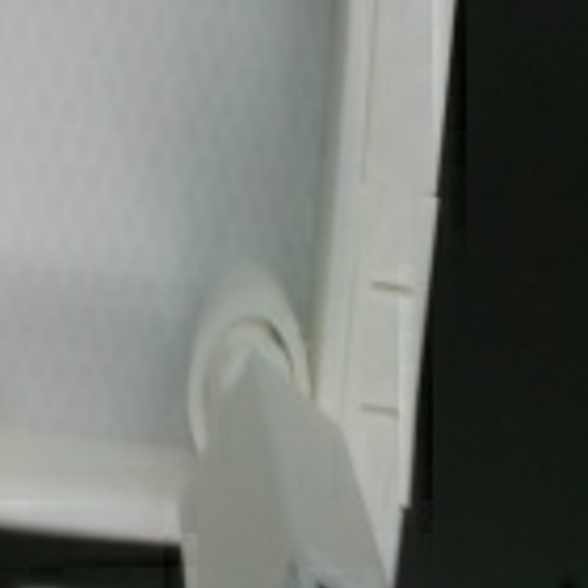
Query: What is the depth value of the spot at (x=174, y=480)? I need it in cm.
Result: 18.9 cm
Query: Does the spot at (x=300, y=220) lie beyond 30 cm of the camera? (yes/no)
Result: no
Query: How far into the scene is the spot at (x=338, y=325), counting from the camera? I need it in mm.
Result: 180 mm
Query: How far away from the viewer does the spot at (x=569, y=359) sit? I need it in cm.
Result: 22.1 cm
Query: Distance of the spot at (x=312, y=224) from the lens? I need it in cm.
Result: 20.1 cm
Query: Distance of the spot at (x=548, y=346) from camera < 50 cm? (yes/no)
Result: yes
